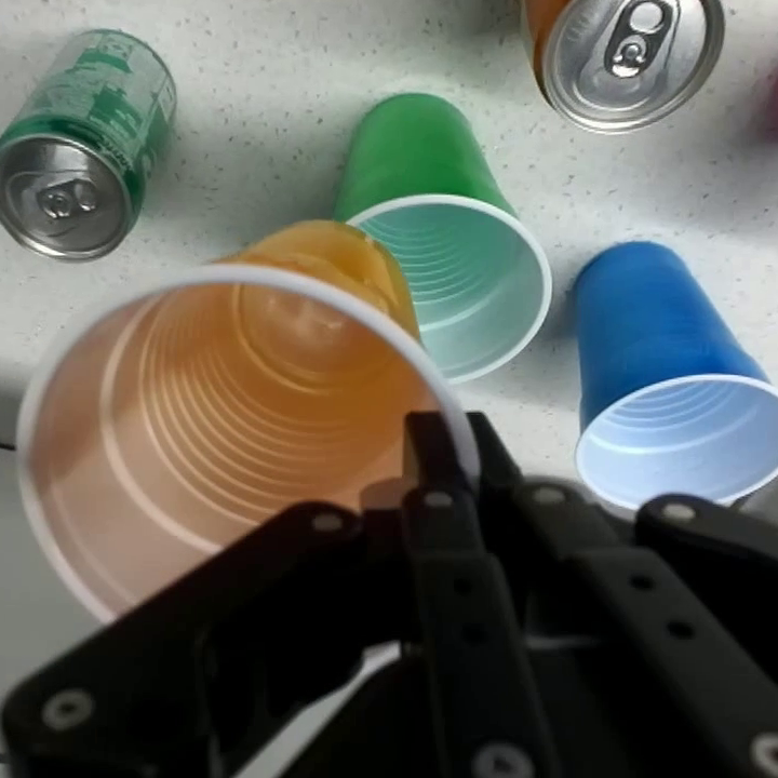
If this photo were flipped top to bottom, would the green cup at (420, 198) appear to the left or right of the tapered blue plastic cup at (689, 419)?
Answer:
left
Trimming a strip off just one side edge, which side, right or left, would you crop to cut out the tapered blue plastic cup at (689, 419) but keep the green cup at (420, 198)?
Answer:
right
